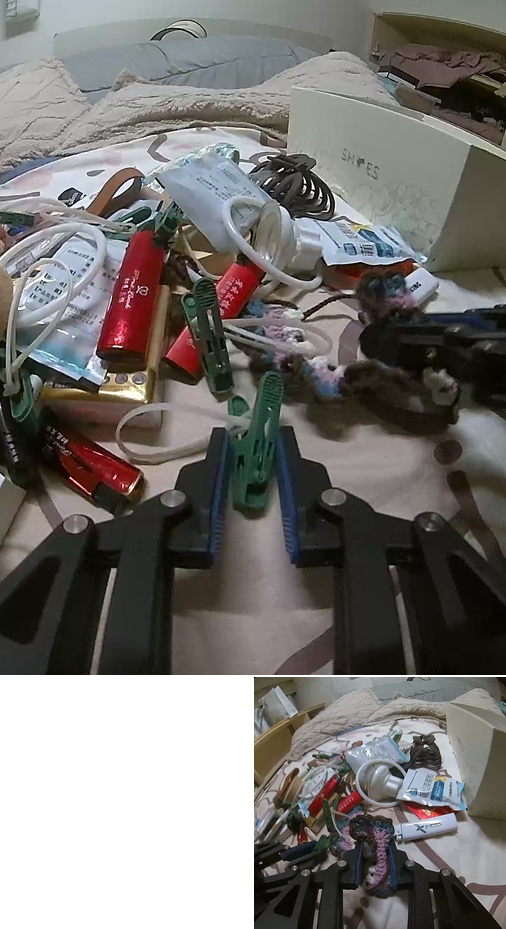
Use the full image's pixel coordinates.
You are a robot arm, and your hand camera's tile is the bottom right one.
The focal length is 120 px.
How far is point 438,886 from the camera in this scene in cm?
5.9

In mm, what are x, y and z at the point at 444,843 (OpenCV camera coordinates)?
(72, 43, 113)

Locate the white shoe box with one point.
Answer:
(491, 764)

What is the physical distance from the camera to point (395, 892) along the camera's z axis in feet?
0.308

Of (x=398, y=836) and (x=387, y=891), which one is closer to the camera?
(x=387, y=891)

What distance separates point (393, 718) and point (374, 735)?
5.41 inches

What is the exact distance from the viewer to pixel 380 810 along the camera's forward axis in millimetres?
165

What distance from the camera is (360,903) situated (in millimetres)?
91

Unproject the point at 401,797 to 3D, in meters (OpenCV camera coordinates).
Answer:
(0.027, -0.007, 0.153)

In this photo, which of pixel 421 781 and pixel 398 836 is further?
pixel 421 781

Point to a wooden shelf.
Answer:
(268,747)

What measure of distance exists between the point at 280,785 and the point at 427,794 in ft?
1.585

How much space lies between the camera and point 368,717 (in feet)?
1.700

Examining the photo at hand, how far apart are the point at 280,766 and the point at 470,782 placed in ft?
3.111

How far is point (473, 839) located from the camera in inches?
4.05

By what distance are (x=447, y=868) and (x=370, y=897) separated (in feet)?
0.278

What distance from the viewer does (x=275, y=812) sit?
178 mm

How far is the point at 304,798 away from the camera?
7.41 inches

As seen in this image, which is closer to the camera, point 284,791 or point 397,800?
point 397,800
